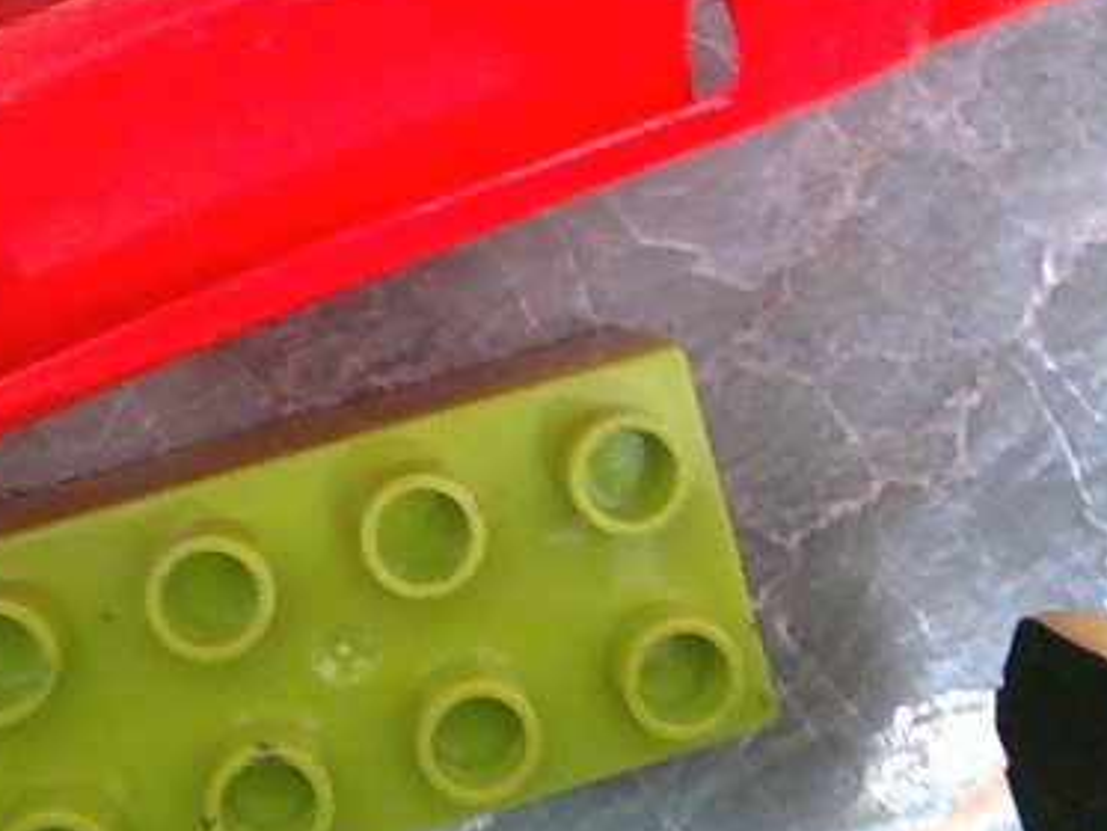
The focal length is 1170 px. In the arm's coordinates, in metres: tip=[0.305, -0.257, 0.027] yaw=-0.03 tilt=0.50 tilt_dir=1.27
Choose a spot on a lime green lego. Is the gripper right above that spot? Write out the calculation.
Lime green lego: at (342, 690)
Going straight down, the gripper lands at: (430, 678)
Offset right in the picture: about -0.007 m
Offset up in the picture: about 0.001 m
Picture right, in the arm's axes = (cos(yaw), sin(yaw)) = (cos(-0.03), sin(-0.03)) = (1.000, -0.030)
Picture up, in the arm's axes = (-sin(yaw), cos(yaw)) = (0.030, 1.000)
Move = offset right * picture right + offset up * picture up = -0.007 * (1.000, -0.030) + 0.001 * (0.030, 1.000) = (-0.007, 0.001) m
New position = tip + move = (0.305, -0.257) + (-0.007, 0.001) = (0.298, -0.256) m
Length of the move = sqrt((-0.007)^2 + 0.001^2) = 0.007 m
Lined up (within 0.02 m)? 0.007 < 0.02, so yes
